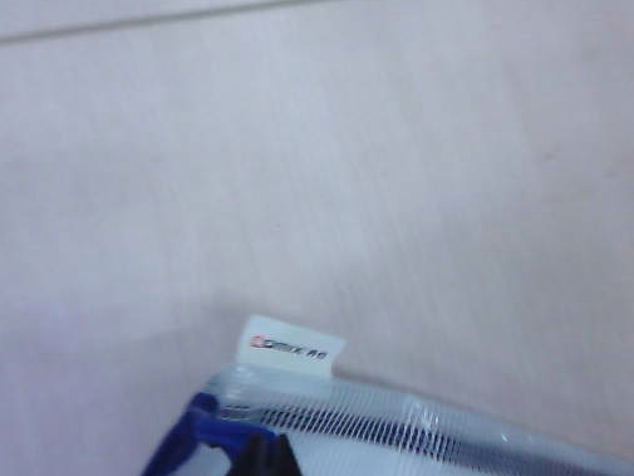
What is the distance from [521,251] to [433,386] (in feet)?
0.24

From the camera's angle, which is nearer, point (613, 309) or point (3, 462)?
point (3, 462)

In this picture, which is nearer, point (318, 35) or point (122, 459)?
point (122, 459)

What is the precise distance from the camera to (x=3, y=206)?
229mm

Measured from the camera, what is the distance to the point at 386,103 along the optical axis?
0.848 ft

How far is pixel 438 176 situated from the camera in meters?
0.26

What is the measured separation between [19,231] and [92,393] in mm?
70

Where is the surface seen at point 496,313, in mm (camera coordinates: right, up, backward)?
(79, -33, -251)

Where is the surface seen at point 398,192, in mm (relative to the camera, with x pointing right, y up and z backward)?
(36, 20, -253)

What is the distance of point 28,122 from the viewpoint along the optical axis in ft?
0.77

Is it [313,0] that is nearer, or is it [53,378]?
[53,378]

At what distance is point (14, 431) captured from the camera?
0.716 ft

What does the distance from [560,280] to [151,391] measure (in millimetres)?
182

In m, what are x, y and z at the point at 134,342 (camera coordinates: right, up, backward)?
(-0.072, -0.041, -0.229)

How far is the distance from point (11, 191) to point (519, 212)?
216mm

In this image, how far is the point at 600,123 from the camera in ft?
0.89

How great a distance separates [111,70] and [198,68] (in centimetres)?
3.6

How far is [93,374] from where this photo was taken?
0.23 metres

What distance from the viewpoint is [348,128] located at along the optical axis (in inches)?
10.00

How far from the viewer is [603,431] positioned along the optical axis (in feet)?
0.82

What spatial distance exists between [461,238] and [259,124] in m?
0.10
